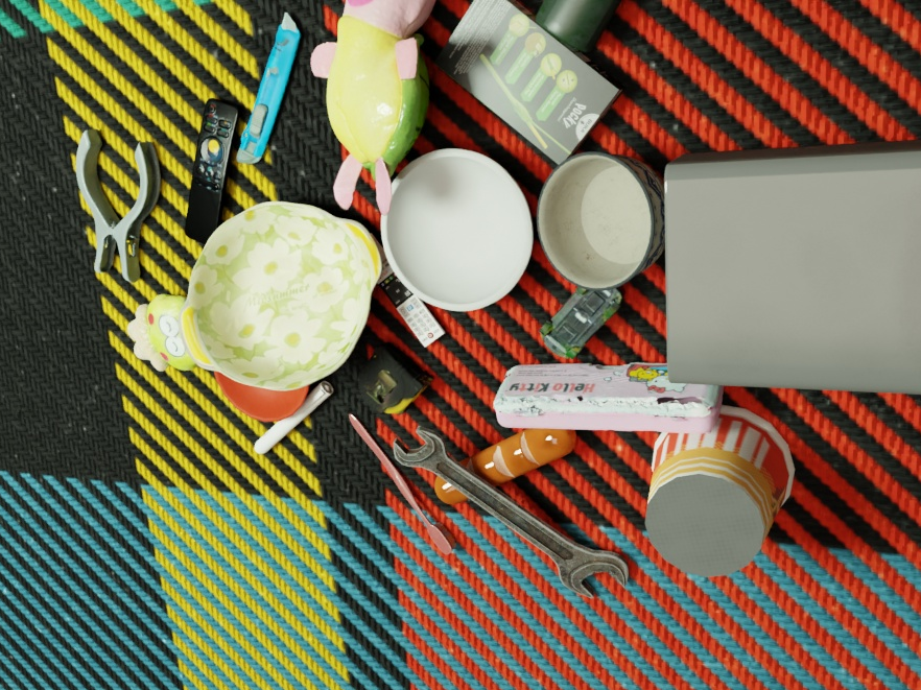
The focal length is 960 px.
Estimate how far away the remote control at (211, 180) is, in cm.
100.6
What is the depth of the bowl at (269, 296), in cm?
96.9
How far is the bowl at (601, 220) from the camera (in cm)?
81.7
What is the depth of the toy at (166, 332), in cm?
108.9
